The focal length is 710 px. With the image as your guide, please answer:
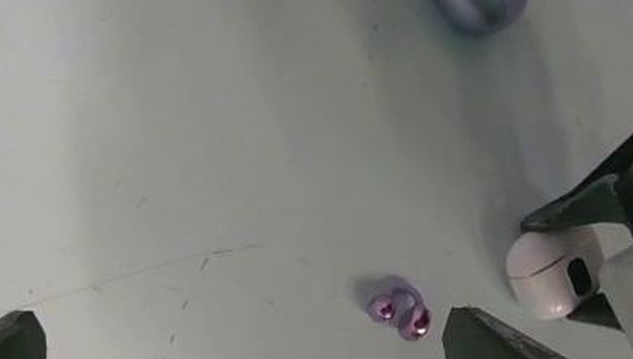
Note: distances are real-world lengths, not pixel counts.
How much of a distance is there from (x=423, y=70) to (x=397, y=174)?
2.15 inches

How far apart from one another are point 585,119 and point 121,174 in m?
0.25

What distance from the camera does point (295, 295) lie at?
1.049ft

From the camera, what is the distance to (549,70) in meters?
0.40

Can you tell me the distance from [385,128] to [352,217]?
0.05 meters

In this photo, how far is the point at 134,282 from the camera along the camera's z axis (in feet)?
0.95

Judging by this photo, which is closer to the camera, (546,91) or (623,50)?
(546,91)

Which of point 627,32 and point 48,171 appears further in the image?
point 627,32

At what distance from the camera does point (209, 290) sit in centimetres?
30.3

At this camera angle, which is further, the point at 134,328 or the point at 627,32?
the point at 627,32

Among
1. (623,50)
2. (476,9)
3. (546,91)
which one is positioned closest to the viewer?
(476,9)

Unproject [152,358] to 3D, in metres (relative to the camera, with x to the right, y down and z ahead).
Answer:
(-0.069, 0.075, 0.289)

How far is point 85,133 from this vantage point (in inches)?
11.37

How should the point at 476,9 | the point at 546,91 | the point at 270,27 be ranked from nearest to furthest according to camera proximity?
the point at 270,27 < the point at 476,9 < the point at 546,91

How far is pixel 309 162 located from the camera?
33.1cm

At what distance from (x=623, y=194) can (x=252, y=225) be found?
148mm

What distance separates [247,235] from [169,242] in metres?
0.04

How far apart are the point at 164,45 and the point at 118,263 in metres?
0.10

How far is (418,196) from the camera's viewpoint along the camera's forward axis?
0.35 meters

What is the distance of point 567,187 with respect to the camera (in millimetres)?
393

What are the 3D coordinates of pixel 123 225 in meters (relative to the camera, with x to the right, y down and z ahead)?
(-0.081, 0.019, 0.291)

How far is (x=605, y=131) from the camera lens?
0.41m

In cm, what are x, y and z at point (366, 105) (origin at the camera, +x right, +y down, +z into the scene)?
(2.2, -3.5, 34.7)
